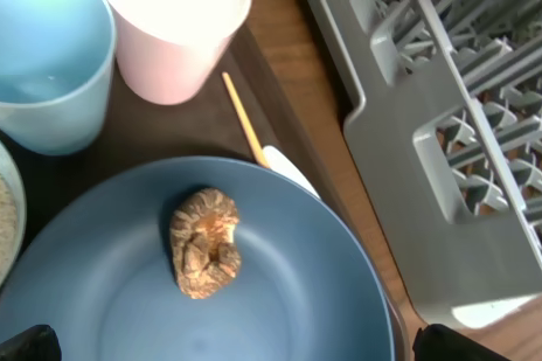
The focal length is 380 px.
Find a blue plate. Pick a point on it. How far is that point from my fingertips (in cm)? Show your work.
Where the fingertips would meet: pixel (236, 345), depth ≈ 9.5 cm
Blue plate: pixel (269, 352), depth ≈ 23.6 cm
Forward = object depth - fingertip depth = 23.6 - 9.5 = 14.1 cm
Right of the fingertips ≈ 1.9 cm
Down from the fingertips ≈ 5.5 cm
Total distance = sqrt(forward^2 + right^2 + down^2) = sqrt(14.1^2 + 1.9^2 + 5.5^2) = 15.3 cm
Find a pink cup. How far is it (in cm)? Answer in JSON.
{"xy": [173, 36], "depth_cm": 18.9}
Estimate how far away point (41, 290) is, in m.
0.18
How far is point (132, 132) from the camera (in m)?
0.25
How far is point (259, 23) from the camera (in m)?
0.30
